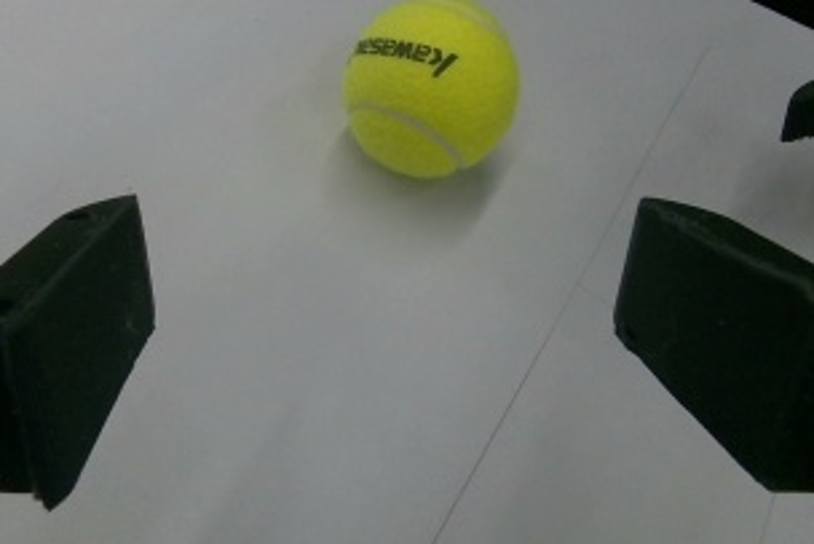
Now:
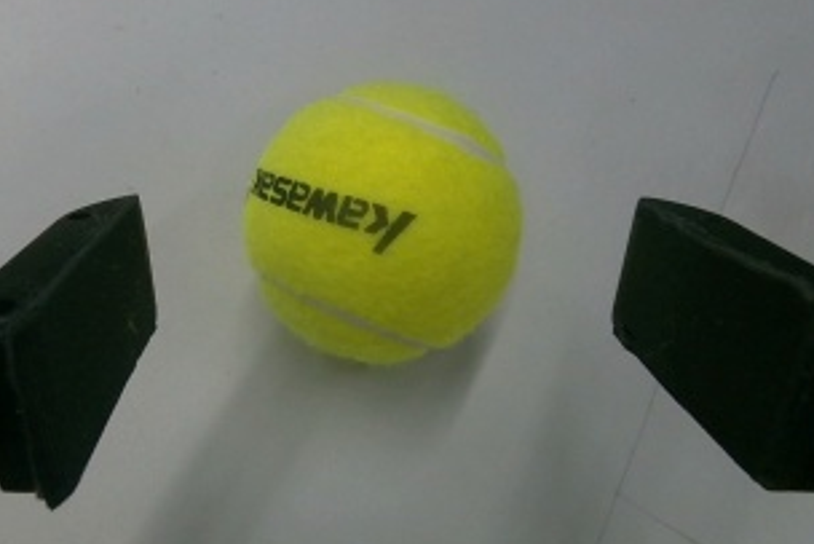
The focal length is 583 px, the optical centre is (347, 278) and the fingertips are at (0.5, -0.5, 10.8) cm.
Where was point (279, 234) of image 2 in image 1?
[374, 70]
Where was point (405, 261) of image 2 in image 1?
[450, 83]
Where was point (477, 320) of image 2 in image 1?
[492, 144]
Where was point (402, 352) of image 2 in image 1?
[441, 158]
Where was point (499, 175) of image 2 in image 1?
[505, 46]
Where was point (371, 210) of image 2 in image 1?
[432, 52]
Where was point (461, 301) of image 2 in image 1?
[482, 116]
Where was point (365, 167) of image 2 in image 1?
[430, 29]
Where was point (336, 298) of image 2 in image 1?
[407, 107]
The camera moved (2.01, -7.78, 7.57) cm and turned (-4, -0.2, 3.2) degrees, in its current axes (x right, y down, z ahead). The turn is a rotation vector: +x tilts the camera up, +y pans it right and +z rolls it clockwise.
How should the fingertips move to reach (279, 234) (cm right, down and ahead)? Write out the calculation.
Match in image 1: (374, 70)
Lens distortion: small
With the camera's turn undone = (374, 70) rotated by (4, 0.2, -3.2) degrees = (364, 22)
Parallax in y = 22 − 234 = -212 px
Pixels from centre = 22 − 278 = -256 px
Depth = (focal length × move down − pixels from centre × move ahead) ÷ parallax = (583 × (-7.78) − (-256) × 7.57) ÷ (-212) = (-4535.74 − (-1937.92)) ÷ (-212) = -2597.82 ÷ (-212) = 12.3 cm
Right of the camera = (x − centre x) × depth ÷ focal length = (279 − 347) × 12.3 ÷ 583 = -1.4 cm
Down from the camera = (y − centre y) × depth ÷ focal length = (234 − 278) × 12.3 ÷ 583 = -0.9 cm
Offset = (right, down, depth) − fingertips = (-1.4, -0.9, 12.3) − (0.5, -0.5, 10.8) = (-1.9, -0.4, 1.5) cm
Between the fingers? no
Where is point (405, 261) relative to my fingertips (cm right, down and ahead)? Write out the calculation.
Match in image 1: (450, 83)
Lens distortion: small
With the camera's turn undone = (450, 83) rotated by (4, 0.2, -3.2) degrees = (442, 31)
Parallax in y = 31 − 261 = -230 px
Pixels from centre = 31 − 278 = -247 px
Depth = (focal length × move down − pixels from centre × move ahead) ÷ parallax = (583 × (-7.78) − (-247) × 7.57) ÷ (-230) = (-4535.74 − (-1869.79)) ÷ (-230) = -2665.95 ÷ (-230) = 11.6 cm
Right of the camera = (x − centre x) × depth ÷ focal length = (405 − 347) × 11.6 ÷ 583 = 1.2 cm
Down from the camera = (y − centre y) × depth ÷ focal length = (261 − 278) × 11.6 ÷ 583 = -0.3 cm
Offset = (right, down, depth) − fingertips = (1.2, -0.3, 11.6) − (0.5, -0.5, 10.8) = (0.7, 0.2, 0.8) cm
Between the fingers? maybe
